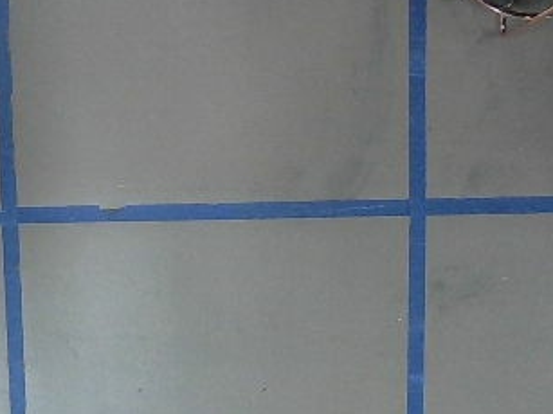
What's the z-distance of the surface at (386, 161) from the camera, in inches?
19.6 in
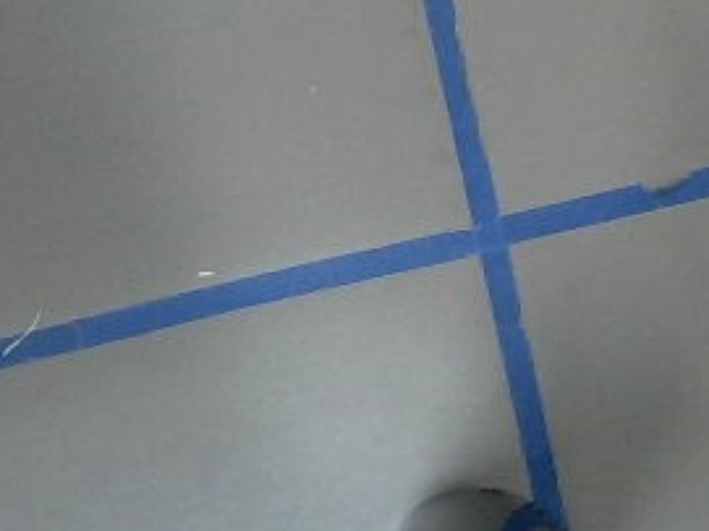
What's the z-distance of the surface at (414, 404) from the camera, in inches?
16.2 in
